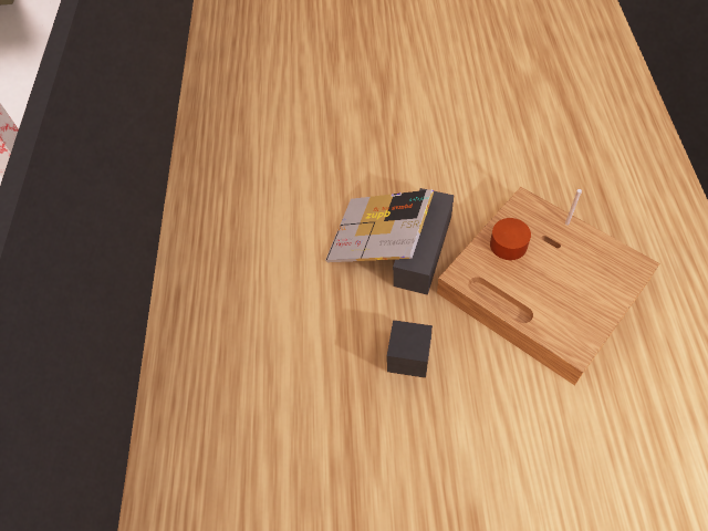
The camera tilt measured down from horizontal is 57°.
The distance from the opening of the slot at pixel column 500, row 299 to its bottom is 1.3 centimetres.
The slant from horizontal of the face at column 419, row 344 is 0°.
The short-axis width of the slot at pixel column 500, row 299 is 2.4 centimetres.
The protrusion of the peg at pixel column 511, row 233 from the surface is 2.6 centimetres.
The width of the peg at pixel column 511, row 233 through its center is 4.7 centimetres.
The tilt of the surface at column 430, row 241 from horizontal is 0°.
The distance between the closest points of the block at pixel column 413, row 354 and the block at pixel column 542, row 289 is 6.2 centimetres.
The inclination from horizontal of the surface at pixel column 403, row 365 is 90°.
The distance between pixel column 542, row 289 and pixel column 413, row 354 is 18.3 centimetres.
